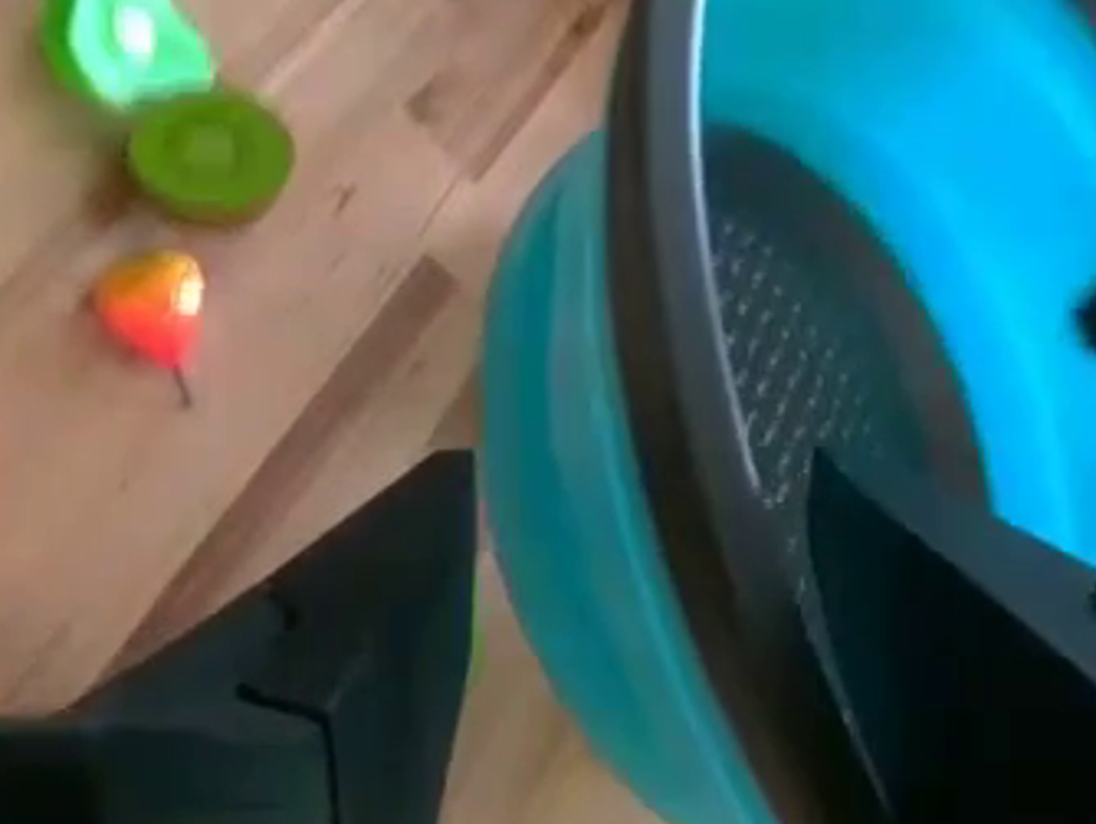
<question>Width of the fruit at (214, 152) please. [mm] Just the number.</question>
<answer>50</answer>
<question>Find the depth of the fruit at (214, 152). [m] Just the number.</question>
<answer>0.336</answer>
